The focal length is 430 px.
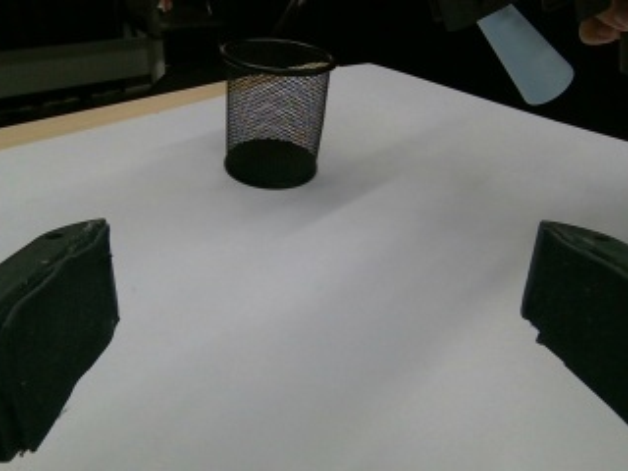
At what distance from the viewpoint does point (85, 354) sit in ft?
0.255

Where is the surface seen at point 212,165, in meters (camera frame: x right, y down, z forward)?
(-0.090, -0.062, 0.373)

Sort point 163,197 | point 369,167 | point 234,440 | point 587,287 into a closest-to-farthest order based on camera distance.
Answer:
1. point 587,287
2. point 234,440
3. point 163,197
4. point 369,167

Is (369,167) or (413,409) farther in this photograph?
(369,167)

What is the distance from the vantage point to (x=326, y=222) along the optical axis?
32.2 cm

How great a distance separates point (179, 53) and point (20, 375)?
2.183m

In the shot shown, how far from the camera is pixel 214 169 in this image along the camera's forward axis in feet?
1.210

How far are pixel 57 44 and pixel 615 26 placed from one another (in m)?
2.158

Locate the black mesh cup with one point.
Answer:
(277, 110)

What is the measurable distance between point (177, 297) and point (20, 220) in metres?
0.137

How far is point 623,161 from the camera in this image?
1.611 ft

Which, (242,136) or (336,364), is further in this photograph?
(242,136)

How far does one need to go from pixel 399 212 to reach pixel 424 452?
195 mm

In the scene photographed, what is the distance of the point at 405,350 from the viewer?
0.763 ft

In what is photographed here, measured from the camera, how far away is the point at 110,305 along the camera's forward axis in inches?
3.39

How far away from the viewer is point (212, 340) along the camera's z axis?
22.1 cm

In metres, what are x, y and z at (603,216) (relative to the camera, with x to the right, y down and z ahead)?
(0.251, -0.016, 0.381)

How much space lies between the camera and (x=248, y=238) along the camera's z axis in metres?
0.295
